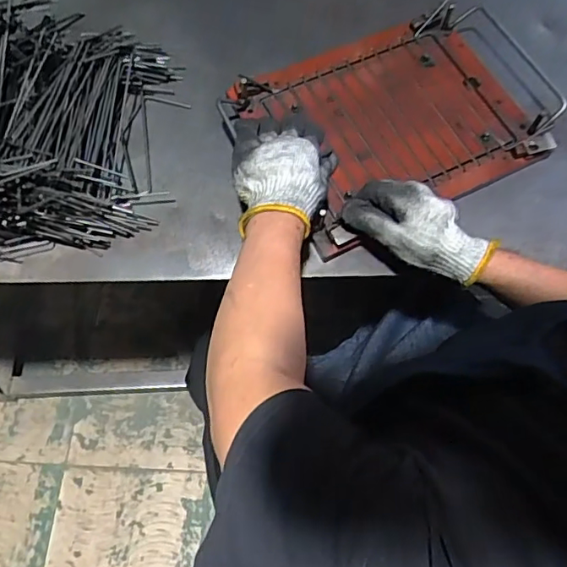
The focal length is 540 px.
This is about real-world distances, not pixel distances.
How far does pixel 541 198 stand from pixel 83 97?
1.737 ft

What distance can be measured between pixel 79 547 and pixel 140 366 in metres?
0.37

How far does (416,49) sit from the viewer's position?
2.169ft

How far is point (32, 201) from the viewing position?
1.737 ft

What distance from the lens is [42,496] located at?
1.11 metres

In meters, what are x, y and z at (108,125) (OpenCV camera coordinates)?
(-0.196, -0.177, 0.601)

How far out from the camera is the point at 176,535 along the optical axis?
1.09 metres

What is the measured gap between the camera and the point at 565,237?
58.2 cm

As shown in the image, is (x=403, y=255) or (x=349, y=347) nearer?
(x=403, y=255)

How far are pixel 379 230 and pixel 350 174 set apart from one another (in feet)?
0.36

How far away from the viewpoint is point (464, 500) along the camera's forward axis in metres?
0.18

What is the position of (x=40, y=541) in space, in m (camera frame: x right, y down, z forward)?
(-0.485, 0.515, 1.084)

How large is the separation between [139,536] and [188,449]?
188 mm

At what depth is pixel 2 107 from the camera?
0.57m

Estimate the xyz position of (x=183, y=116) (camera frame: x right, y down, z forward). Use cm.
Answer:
(-11.8, -19.8, 63.3)

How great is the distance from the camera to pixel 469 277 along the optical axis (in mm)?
504

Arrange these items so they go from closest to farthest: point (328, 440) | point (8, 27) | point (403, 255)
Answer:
1. point (328, 440)
2. point (403, 255)
3. point (8, 27)

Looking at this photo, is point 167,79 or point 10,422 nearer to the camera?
point 167,79

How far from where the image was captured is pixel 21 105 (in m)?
0.59

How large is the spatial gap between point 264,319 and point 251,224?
137 millimetres

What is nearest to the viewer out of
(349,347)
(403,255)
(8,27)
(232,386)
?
(232,386)

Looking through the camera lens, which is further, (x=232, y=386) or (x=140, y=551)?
(x=140, y=551)

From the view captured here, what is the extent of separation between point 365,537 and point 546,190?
0.55 meters
